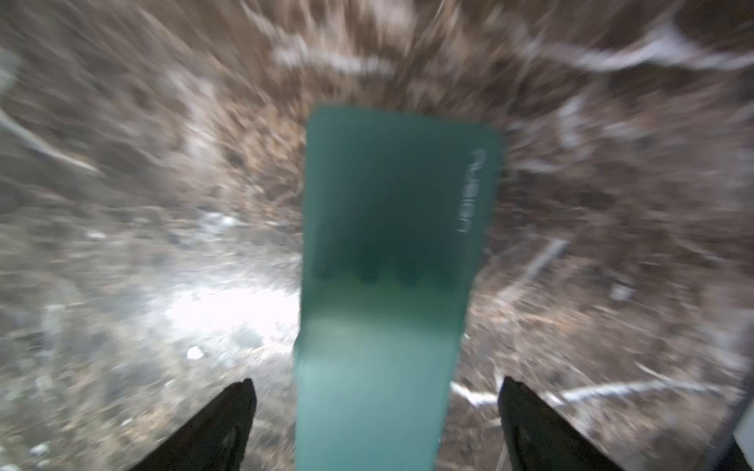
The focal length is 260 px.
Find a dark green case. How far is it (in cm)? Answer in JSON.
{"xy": [401, 174], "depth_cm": 9.7}
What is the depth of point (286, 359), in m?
0.143
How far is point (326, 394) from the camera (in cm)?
12.0
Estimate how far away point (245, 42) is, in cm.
10.6
